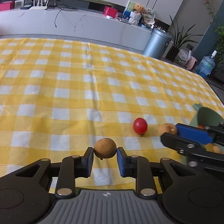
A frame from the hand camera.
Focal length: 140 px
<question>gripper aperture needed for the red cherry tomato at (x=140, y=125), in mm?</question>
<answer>31 millimetres</answer>
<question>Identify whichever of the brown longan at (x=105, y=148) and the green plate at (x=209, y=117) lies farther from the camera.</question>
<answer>The green plate</answer>
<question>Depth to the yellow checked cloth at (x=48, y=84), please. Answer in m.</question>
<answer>0.279 metres</answer>
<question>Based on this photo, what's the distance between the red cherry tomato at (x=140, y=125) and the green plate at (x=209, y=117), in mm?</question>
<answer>193 millimetres</answer>
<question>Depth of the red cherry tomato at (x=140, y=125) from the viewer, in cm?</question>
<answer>25.5 centimetres</answer>
